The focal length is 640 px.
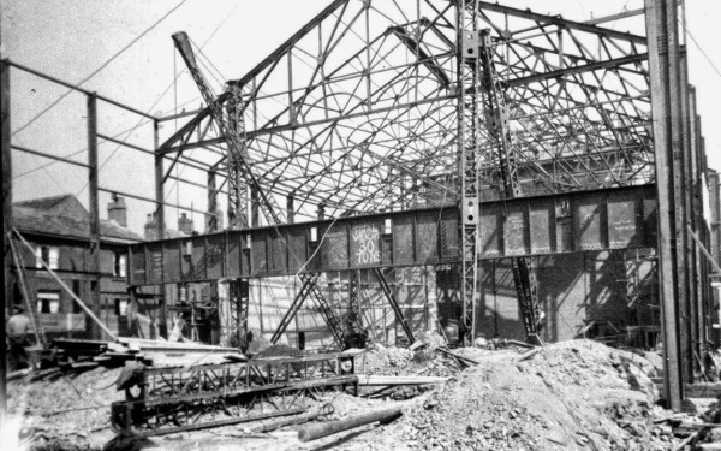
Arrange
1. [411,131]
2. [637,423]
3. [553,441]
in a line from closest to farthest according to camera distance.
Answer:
[553,441] → [637,423] → [411,131]

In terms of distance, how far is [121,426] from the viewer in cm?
1032

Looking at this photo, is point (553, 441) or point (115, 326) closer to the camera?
point (553, 441)

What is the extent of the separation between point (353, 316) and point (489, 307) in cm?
834

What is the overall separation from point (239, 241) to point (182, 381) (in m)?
12.3

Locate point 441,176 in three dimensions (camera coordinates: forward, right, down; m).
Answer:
(35.31, 4.47, -2.72)

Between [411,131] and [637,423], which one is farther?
[411,131]

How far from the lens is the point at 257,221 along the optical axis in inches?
1142

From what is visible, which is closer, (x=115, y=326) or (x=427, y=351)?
(x=427, y=351)

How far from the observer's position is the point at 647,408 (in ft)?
39.4

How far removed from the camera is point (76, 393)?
567 inches

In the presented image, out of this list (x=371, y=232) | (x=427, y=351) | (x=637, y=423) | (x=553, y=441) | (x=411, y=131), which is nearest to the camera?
(x=553, y=441)

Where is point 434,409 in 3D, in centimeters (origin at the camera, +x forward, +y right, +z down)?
(1062, 122, 305)

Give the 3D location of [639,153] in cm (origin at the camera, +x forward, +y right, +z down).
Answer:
(2925, 1275, -329)

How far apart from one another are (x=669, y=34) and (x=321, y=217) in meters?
22.6

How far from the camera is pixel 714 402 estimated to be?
1283 cm

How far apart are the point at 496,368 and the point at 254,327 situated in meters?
21.9

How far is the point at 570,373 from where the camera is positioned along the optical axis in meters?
15.1

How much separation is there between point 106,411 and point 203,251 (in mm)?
12742

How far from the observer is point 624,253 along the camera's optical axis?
96.7ft

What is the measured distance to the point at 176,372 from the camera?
1106 cm

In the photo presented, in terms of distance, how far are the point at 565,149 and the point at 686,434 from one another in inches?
1091

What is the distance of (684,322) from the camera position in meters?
13.3
